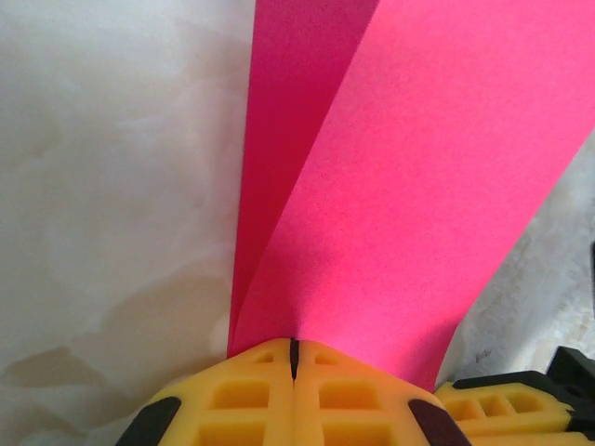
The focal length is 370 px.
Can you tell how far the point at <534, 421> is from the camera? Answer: about 0.127 metres
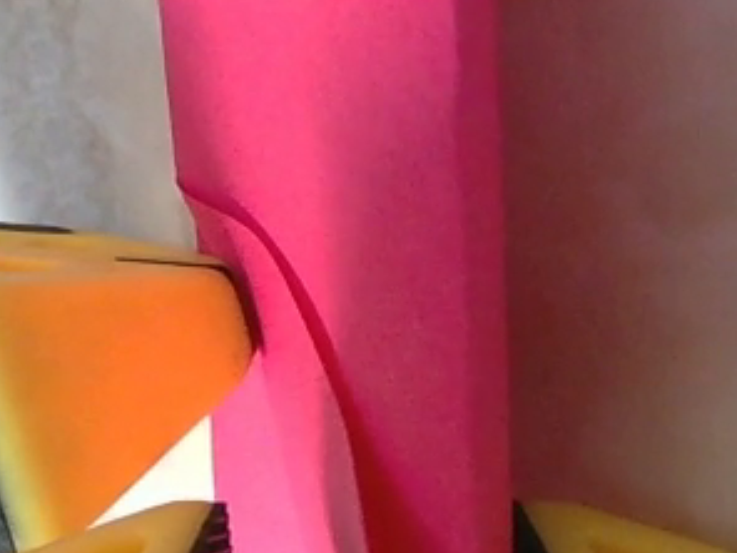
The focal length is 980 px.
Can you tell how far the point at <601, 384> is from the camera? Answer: about 0.093 metres
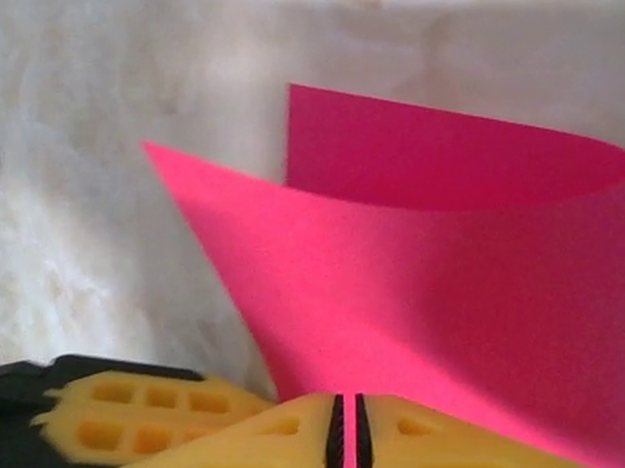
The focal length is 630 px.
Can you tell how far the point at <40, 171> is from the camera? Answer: about 0.286 metres
